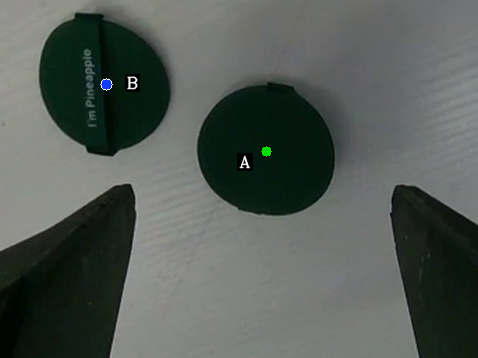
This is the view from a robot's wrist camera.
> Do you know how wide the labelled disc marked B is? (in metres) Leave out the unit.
0.052
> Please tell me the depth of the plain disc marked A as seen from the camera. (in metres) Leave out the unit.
0.205
